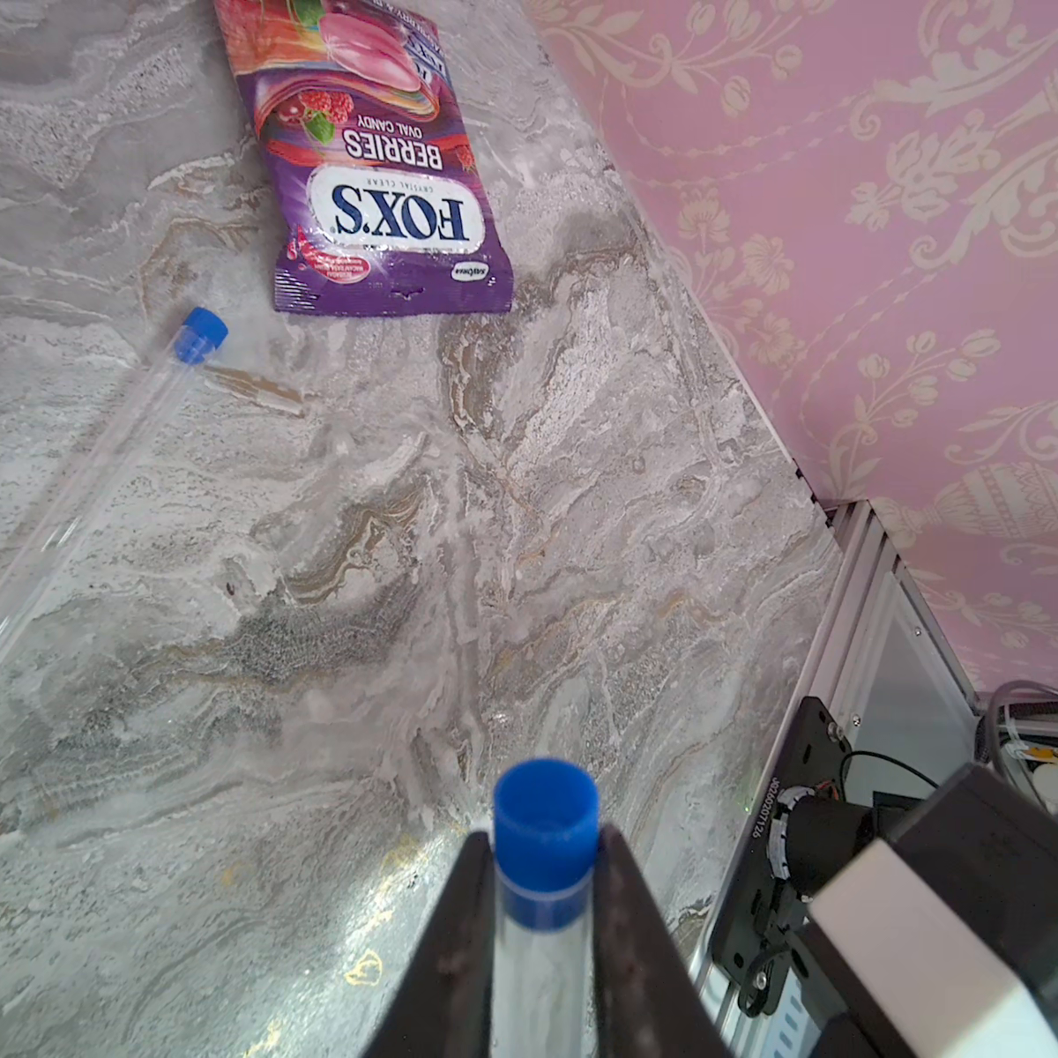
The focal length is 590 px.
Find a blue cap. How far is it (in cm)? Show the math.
Pixel: (543, 795)
Edge pixels: (494, 825), (598, 825)
Apparent size = 598 - 494 = 104 px
Actual size ~ 1.5 cm
Distance = focal length * actual size / apparent size = 590 * 1.5 / 104 = 8.5 cm
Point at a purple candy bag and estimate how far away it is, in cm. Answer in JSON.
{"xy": [337, 68], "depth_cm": 27.9}
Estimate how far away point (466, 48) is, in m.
0.379
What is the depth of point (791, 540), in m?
0.508
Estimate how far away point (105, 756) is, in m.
0.222
